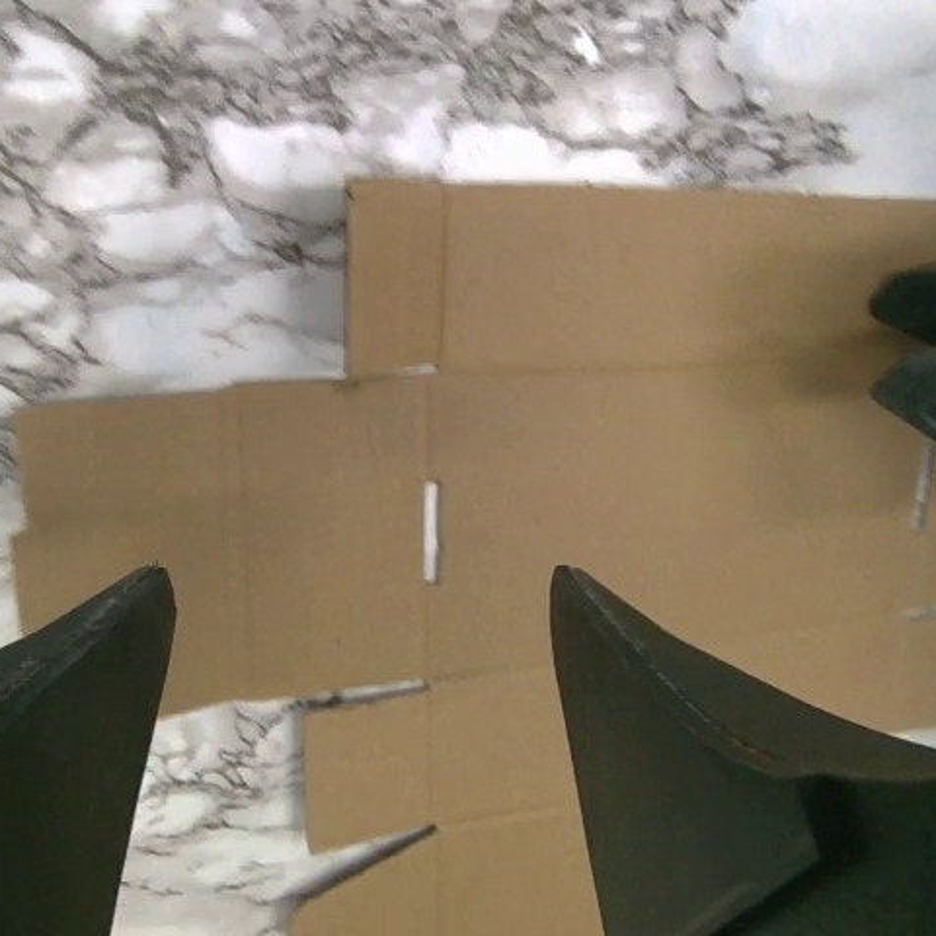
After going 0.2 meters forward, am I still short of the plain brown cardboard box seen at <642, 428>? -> No.
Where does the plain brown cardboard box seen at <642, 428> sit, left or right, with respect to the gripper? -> Right.
